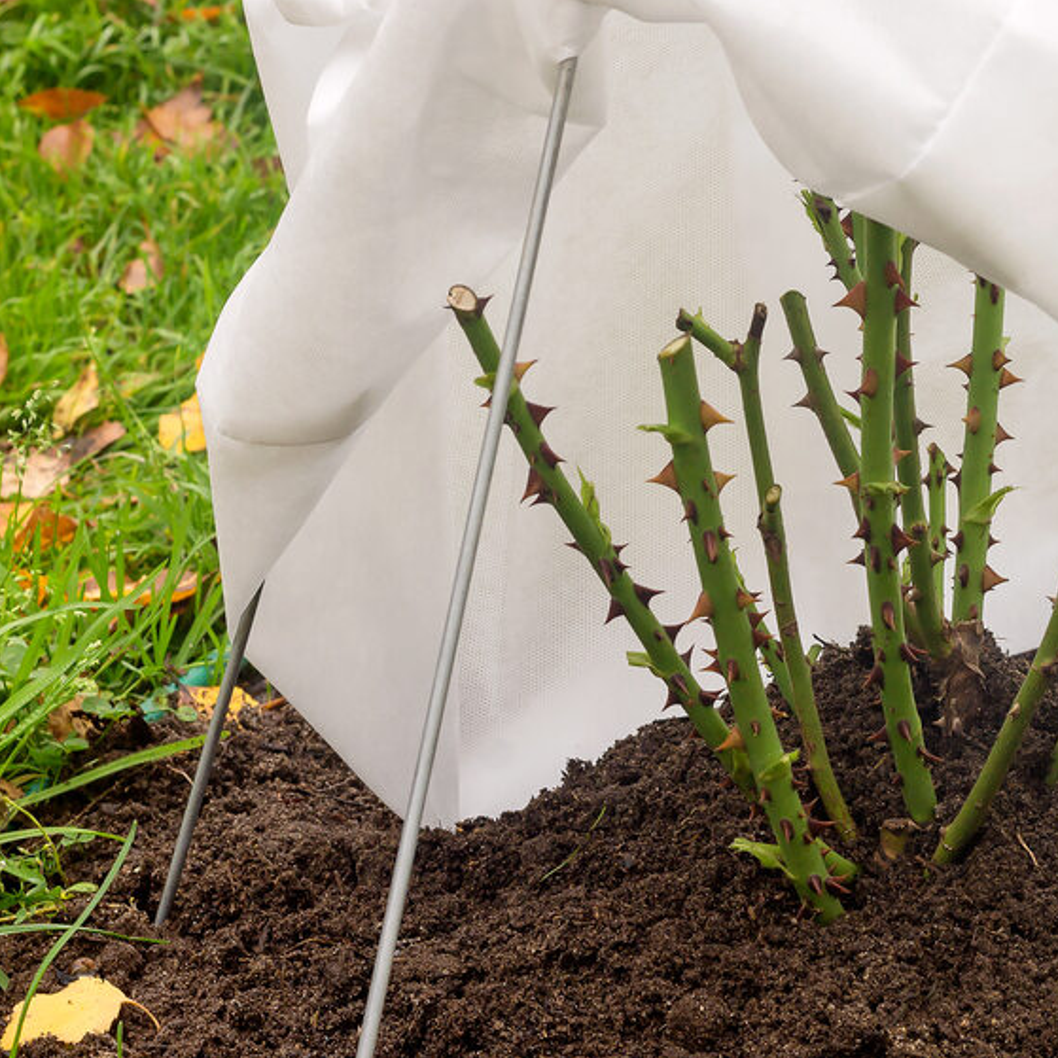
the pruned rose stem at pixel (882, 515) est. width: 12 millimeters
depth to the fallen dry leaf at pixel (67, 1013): 1098 millimeters
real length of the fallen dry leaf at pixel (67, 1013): 57 millimeters
